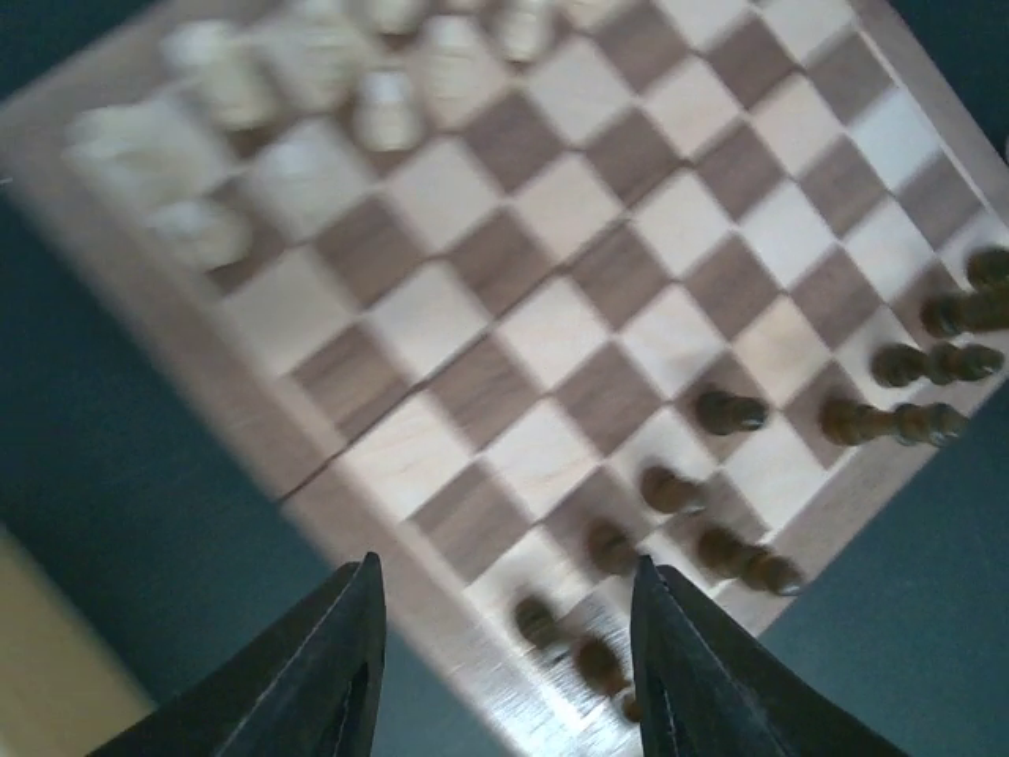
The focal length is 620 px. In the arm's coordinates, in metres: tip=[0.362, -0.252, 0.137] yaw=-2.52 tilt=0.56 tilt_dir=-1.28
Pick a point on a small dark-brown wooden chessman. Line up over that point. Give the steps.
Small dark-brown wooden chessman: at (848, 425)
Where the gripper would land: (447, 512)
Offset right in the image ≈ 0.137 m
Offset up in the image ≈ 0.028 m
Image right, in the arm's axes = (cos(yaw), sin(yaw)) = (cos(-2.52), sin(-2.52)) = (-0.813, -0.582)
Image up, in the arm's axes = (-sin(yaw), cos(yaw)) = (0.582, -0.813)
Move = offset right × image right + offset up × image up = 0.137 × (-0.813, -0.582) + 0.028 × (0.582, -0.813) = (-0.095, -0.102) m
Target = tip + move = (0.362, -0.252) + (-0.095, -0.102) = (0.267, -0.354) m
Distance to move = √((-0.095)² + (-0.102)²) = 0.139 m
Lined up before the move (within 0.02 m)? 0.139 ≥ 0.02, so no
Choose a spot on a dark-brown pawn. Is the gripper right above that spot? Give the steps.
Dark-brown pawn: at (610, 551)
Where the gripper would land: (447, 512)
Offset right in the image ≈ 0.053 m
Offset up in the image ≈ -0.013 m
Image right, in the arm's axes = (cos(yaw), sin(yaw)) = (cos(-2.52), sin(-2.52)) = (-0.813, -0.582)
Image up, in the arm's axes = (-sin(yaw), cos(yaw)) = (0.582, -0.813)
Move = offset right × image right + offset up × image up = 0.053 × (-0.813, -0.582) + (-0.013) × (0.582, -0.813) = (-0.051, -0.020) m
Target = tip + move = (0.362, -0.252) + (-0.051, -0.020) = (0.311, -0.272) m
Distance to move = √((-0.051)² + (-0.020)²) = 0.055 m
Lined up (within 0.02 m)? 0.055 ≥ 0.02, so no
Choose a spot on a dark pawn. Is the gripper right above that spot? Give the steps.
Dark pawn: at (727, 413)
Where the gripper would land: (447, 512)
Offset right in the image ≈ 0.088 m
Offset up in the image ≈ 0.032 m
Image right, in the arm's axes = (cos(yaw), sin(yaw)) = (cos(-2.52), sin(-2.52)) = (-0.813, -0.582)
Image up, in the arm's axes = (-sin(yaw), cos(yaw)) = (0.582, -0.813)
Move = offset right × image right + offset up × image up = 0.088 × (-0.813, -0.582) + 0.032 × (0.582, -0.813) = (-0.053, -0.077) m
Target = tip + move = (0.362, -0.252) + (-0.053, -0.077) = (0.309, -0.329) m
Distance to move = √((-0.053)² + (-0.077)²) = 0.093 m
Lined up (within 0.02 m)? 0.093 ≥ 0.02, so no
